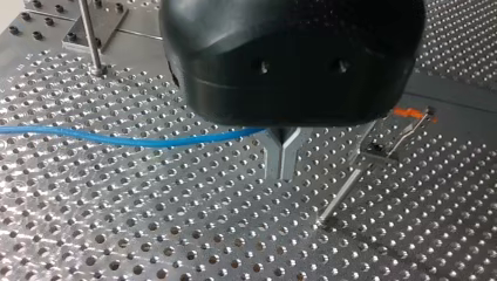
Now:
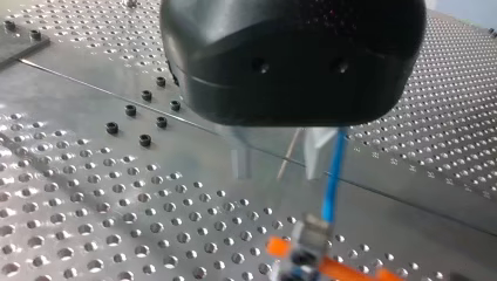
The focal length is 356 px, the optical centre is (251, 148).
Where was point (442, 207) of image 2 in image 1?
[425, 92]
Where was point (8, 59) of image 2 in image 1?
[112, 31]
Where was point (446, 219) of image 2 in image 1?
[427, 99]
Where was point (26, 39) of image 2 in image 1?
[113, 11]
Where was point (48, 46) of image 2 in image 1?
[129, 14]
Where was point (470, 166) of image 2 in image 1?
[444, 60]
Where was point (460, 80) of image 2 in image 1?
out of view
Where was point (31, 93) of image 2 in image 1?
[141, 54]
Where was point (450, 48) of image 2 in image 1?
out of view
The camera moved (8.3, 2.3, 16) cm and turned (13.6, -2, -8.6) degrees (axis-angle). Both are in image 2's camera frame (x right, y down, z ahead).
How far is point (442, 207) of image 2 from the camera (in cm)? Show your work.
In image 1: (425, 92)
Lens distortion: small
Corrected for the turn = (425, 92) rotated by (-13.6, 2, 8.6) degrees = (441, 205)
Parallax in y = 205 - 207 = -2 px, too small to triangulate
Depth ~ 33.6 cm
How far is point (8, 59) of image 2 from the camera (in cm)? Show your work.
In image 1: (112, 31)
Lens distortion: small
Corrected for the turn = (112, 31) rotated by (-13.6, 2, 8.6) degrees = (145, 103)
Parallax in x = 145 - 8 = 137 px
Pixels from centre = 145 - 251 = -106 px
Depth = (focal length * move right - pixels from centre * move ahead) / parallax = (356 * 8.3 - (-106) * 16) / 137 = (2954.8 - (-1696)) / 137 = 4650.8 / 137 = 33.9 cm
